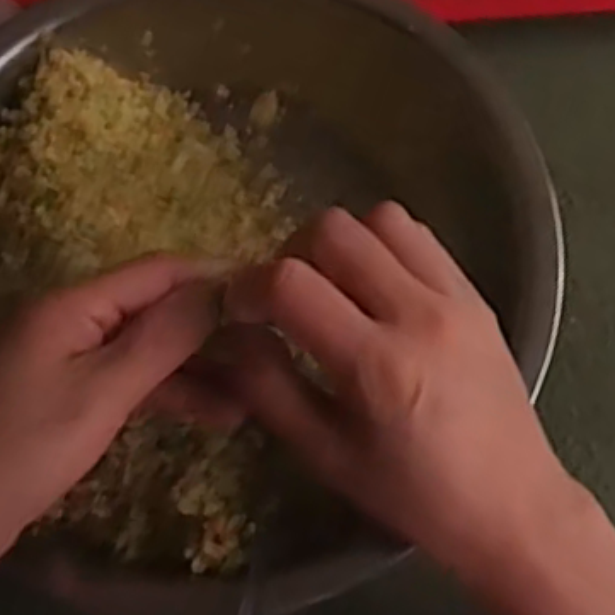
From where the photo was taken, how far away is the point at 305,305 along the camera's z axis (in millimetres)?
294

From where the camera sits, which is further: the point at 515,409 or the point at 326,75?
the point at 326,75

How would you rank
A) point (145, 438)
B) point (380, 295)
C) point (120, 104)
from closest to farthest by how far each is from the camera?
point (380, 295) → point (145, 438) → point (120, 104)

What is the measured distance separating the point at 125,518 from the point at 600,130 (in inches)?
11.64

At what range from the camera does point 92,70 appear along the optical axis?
453 millimetres

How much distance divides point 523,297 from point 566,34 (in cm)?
18.3

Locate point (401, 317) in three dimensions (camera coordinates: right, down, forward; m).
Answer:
(0.029, 0.003, 0.306)

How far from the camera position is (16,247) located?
0.399 metres

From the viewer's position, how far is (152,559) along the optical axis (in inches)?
15.01

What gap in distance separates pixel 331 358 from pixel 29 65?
23.1cm

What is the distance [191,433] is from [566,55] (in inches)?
11.04

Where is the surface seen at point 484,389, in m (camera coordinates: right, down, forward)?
(0.058, 0.026, 0.323)

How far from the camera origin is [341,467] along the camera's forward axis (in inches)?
12.49

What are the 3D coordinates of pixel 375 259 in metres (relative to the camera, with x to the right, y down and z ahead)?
(0.022, -0.016, 0.312)

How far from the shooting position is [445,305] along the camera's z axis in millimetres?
318

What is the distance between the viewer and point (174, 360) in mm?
325

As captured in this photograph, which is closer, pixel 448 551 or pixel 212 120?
pixel 448 551

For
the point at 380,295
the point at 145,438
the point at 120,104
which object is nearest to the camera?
the point at 380,295

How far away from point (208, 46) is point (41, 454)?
241 millimetres

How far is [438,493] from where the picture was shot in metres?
0.311

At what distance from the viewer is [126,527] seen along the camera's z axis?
1.253ft

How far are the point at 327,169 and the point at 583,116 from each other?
5.25 inches

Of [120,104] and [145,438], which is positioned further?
[120,104]
